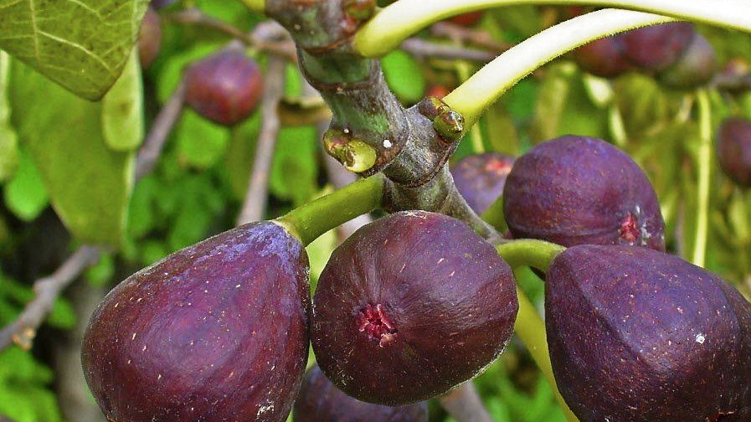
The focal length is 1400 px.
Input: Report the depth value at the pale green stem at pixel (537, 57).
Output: Approximately 32.5 cm.
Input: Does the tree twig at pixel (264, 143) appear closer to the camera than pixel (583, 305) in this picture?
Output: No.
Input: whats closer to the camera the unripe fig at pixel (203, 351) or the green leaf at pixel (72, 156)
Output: The unripe fig.
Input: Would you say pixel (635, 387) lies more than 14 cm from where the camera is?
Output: Yes.
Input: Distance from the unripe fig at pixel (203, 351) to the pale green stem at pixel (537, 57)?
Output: Approximately 10.3 cm.
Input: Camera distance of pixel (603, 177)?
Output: Approximately 36.9 cm.
